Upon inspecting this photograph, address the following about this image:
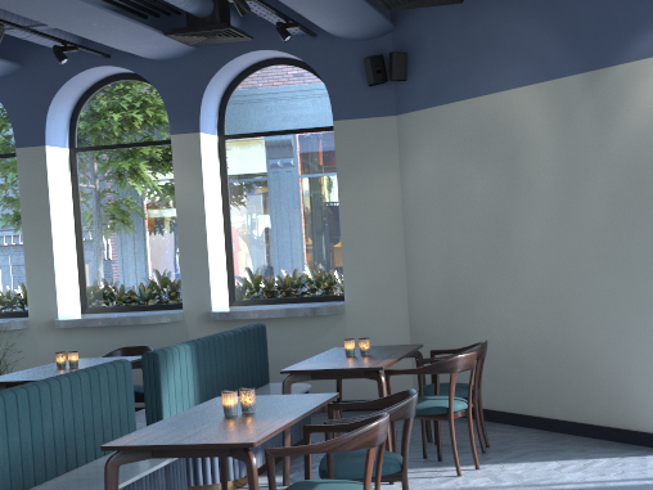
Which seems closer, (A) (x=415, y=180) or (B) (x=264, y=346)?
(B) (x=264, y=346)

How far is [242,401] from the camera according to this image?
559 centimetres

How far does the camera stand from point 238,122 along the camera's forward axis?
1128 cm

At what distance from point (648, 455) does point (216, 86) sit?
220 inches

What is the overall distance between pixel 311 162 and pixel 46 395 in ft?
18.5

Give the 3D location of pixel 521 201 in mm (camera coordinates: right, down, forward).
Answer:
(1531, -343, 8918)

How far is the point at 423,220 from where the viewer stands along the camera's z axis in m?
10.1

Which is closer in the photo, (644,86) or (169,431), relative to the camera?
(169,431)

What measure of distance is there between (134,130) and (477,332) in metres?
4.23

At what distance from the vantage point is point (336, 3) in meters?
8.84

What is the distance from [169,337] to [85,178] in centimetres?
196

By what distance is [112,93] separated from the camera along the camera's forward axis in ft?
38.1

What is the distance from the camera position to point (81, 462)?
6141 millimetres

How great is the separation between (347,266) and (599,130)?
313cm

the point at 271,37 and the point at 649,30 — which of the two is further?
the point at 271,37

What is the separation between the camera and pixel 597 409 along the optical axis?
27.2ft

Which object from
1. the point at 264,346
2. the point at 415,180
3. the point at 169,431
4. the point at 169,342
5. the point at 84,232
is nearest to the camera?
the point at 169,431

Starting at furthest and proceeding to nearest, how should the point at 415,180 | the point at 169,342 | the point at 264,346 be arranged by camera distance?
1. the point at 169,342
2. the point at 415,180
3. the point at 264,346

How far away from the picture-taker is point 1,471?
538 centimetres

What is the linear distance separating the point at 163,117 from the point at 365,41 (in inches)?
90.7

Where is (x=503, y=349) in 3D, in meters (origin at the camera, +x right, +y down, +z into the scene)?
(1.44, 0.85, 9.21)

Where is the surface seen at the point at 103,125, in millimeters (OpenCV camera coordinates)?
(-2234, -1195, 11642)

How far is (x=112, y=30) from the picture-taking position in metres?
9.43
